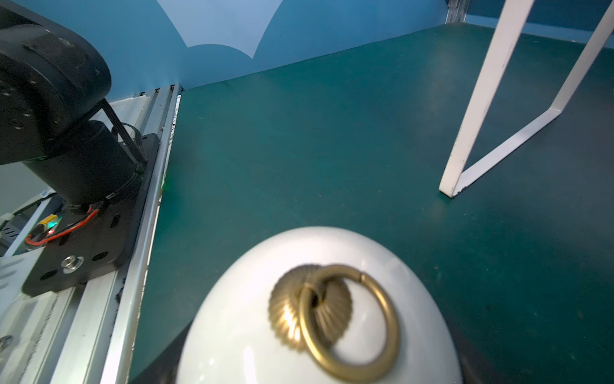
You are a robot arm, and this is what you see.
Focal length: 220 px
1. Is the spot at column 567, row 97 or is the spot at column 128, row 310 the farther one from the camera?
spot at column 567, row 97
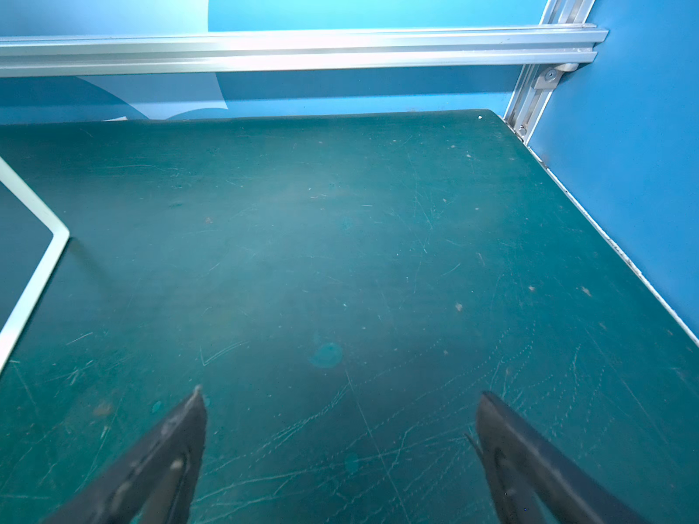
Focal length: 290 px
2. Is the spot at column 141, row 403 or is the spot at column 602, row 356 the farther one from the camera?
spot at column 602, row 356
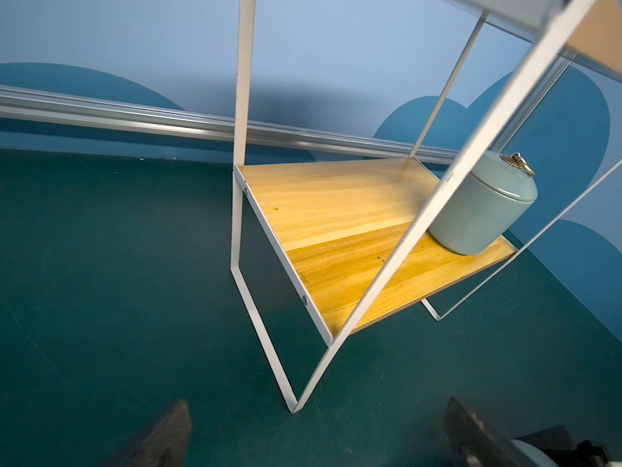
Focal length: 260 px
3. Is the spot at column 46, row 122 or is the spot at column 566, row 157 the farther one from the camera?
spot at column 566, row 157
